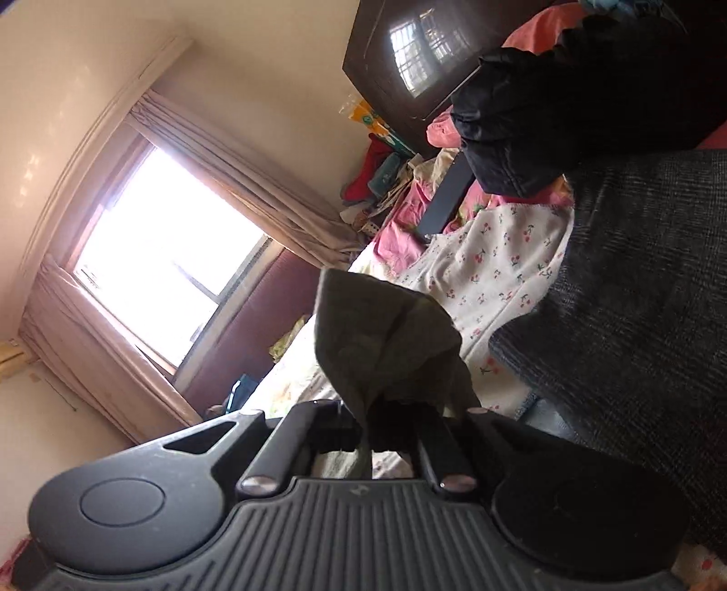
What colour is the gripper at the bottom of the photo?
The gripper is black.
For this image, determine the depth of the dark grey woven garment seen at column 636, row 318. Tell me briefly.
Maybe 0.13 m.
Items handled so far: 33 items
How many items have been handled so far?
33 items
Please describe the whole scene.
A gripper is at a piece of cloth in a room that looks tilted from this camera angle. Behind it is a surface covered with a floral-patterned sheet, with dark fabric and other cloth items piled on it. A bright window with curtains on both sides is on the left.
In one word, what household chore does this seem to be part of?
Laundry
